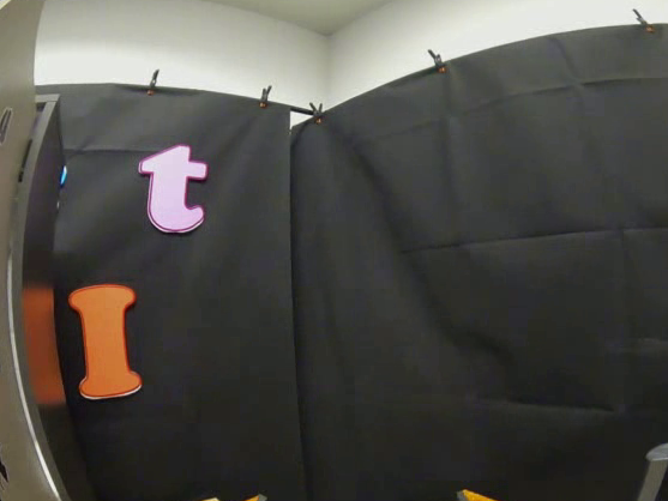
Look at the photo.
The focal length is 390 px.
**Question:** Pixel x=632, y=144 — depth?
**Answer:** 52.2 cm

**Question:** How far is pixel x=477, y=373 from pixel x=272, y=175?
**Answer:** 96.5 cm

**Question:** Can you tell how far pixel x=477, y=373 is from the camera?
**Answer:** 69.8 cm

**Question:** Compute the depth of pixel x=637, y=222 in camera coordinates.
**Answer:** 50.5 cm

